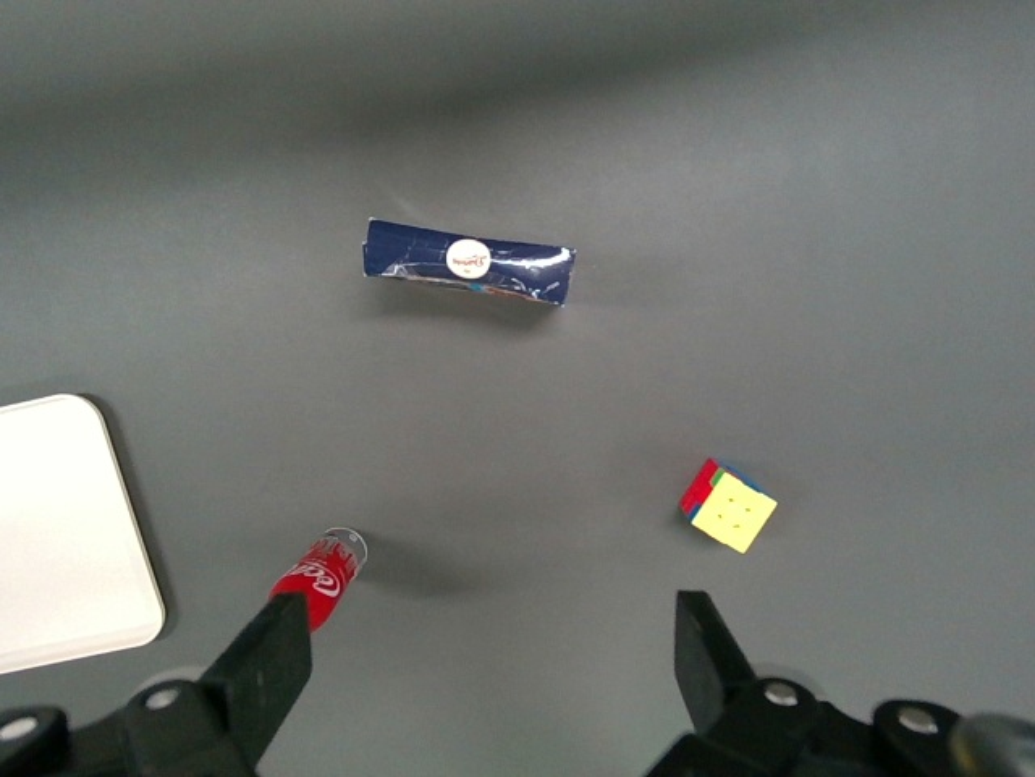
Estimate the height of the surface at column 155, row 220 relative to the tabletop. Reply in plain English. Measured up from the tabletop, the surface at column 155, row 220 is at 0 inches.
